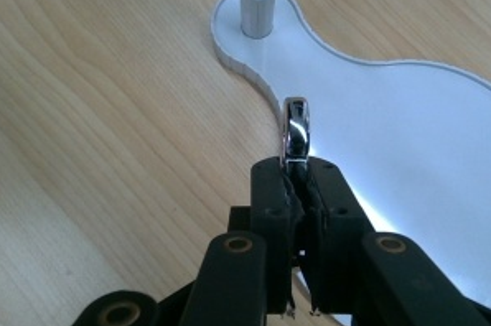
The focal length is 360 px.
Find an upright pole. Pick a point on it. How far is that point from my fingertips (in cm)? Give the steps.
Where the fingertips would meet: pixel (289, 186), depth ~ 11.2 cm
Upright pole: pixel (256, 0), depth ~ 19.0 cm
Ahead = object depth - fingertip depth = 19.0 - 11.2 = 7.8 cm
Right of the fingertips ~ -1.2 cm
Down from the fingertips ~ -9.4 cm
Distance = sqrt(ahead**2 + right**2 + down**2) = sqrt(7.8**2 + (-1.2)**2 + (-9.4)**2) = 12.3 cm
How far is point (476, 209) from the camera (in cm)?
20.6
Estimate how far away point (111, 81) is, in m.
0.23
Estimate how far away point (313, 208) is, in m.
0.09
